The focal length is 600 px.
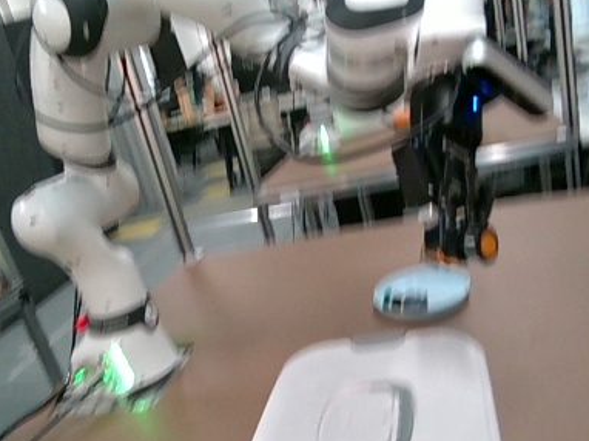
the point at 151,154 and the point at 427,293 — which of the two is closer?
the point at 427,293

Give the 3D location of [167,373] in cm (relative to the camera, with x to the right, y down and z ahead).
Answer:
(-23.6, 28.5, 108.2)

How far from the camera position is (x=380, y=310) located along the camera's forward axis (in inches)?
44.69

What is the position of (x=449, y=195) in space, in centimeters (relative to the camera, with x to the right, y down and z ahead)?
(18.4, -2.9, 71.9)

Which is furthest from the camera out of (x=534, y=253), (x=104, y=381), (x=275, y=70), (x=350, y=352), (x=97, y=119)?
(x=534, y=253)

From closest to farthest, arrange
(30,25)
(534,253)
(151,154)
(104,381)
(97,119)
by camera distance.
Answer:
1. (30,25)
2. (97,119)
3. (104,381)
4. (534,253)
5. (151,154)

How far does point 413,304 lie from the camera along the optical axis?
1101 millimetres

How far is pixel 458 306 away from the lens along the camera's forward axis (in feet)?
3.531

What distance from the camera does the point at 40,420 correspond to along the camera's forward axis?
103.0cm

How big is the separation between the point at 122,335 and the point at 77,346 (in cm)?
11.4

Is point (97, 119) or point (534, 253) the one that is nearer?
point (97, 119)

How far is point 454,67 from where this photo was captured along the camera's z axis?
0.655 metres

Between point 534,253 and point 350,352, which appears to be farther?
point 534,253

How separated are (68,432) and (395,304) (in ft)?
2.054

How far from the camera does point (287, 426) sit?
0.590 metres

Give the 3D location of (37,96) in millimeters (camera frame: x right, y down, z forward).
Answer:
(-359, -173, 846)

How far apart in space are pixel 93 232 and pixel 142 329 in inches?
8.46

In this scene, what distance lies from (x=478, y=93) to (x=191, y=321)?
853 mm

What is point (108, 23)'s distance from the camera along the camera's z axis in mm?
790

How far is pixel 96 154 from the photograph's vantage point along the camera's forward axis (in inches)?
35.63

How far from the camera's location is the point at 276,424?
1.956 feet

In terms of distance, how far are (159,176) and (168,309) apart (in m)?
0.476

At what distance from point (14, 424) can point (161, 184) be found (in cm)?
85.3
